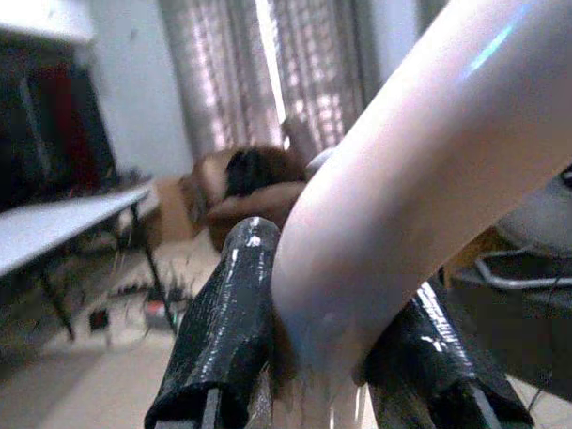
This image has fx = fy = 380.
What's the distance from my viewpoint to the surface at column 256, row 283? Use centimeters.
6.5 cm

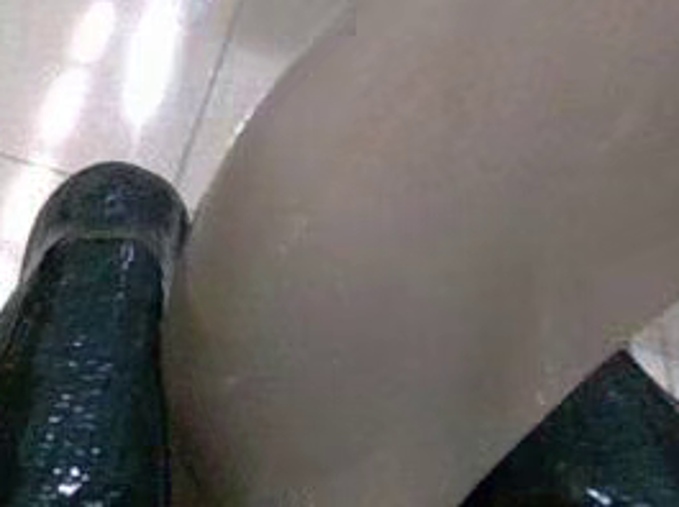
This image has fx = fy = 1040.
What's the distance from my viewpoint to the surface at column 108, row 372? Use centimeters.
6.0 cm

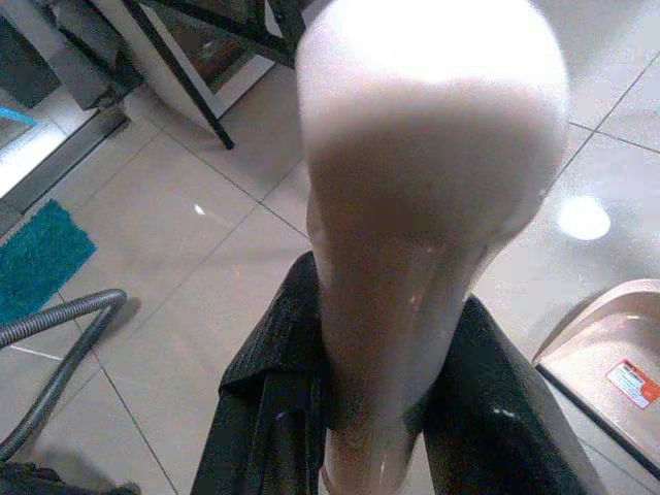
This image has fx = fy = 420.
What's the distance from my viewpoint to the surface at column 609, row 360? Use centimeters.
66.8 cm

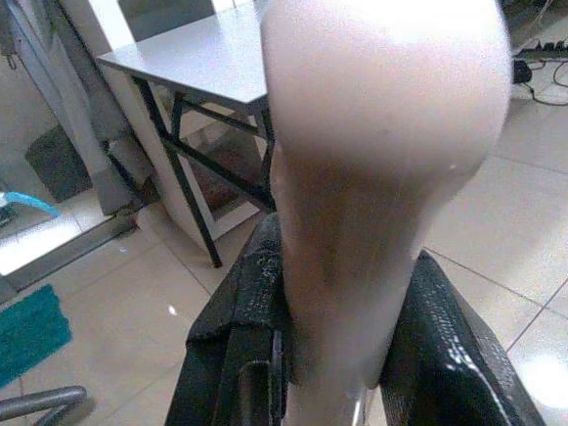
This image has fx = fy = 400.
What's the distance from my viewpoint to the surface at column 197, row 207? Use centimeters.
111.3 cm

